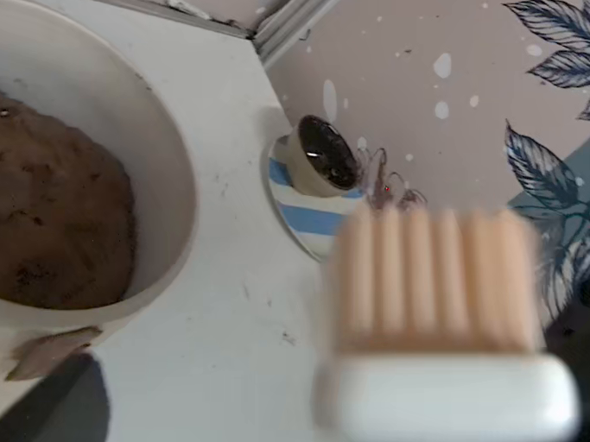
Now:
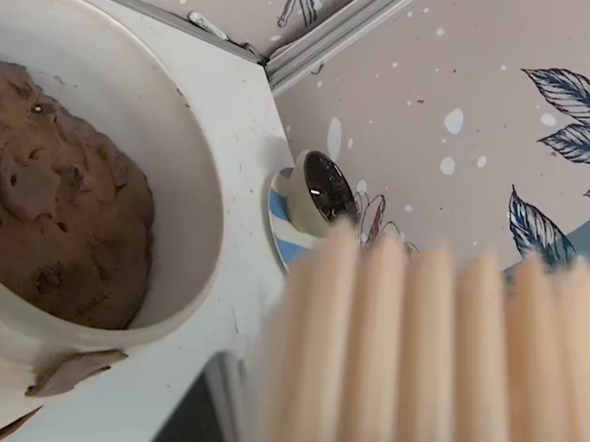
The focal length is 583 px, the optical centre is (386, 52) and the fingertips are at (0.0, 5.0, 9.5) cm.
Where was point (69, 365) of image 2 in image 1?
[43, 348]
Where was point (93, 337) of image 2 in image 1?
[65, 318]
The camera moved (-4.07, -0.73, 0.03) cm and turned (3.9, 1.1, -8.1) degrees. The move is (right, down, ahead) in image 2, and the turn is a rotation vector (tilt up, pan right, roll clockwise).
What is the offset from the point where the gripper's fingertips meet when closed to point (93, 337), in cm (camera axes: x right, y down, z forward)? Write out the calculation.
In image 1: (65, 318)
Lens distortion: small
Without the rotation = (65, 318) rotated by (-3.9, -1.1, 8.1) degrees = (1, 319)
Parallax in x = 1 - 93 = -92 px
Pixels from centre = 1 - 386 = -385 px
Depth = (focal length * move right - pixels from centre * move ahead) / parallax = (583 * (-4.07) - (-385) * 0.03) / (-92) = (-2372.81 - (-11.55)) / (-92) = -2361.26 / (-92) = 25.7 cm
Right of the camera ~ -12.9 cm
Down from the camera ~ 11.8 cm
Offset = (right, down, depth) - fingertips = (-12.9, 11.8, 25.7) - (0.0, 5.0, 9.5) = (-12.9, 6.8, 16.2) cm
Between the fingers? no
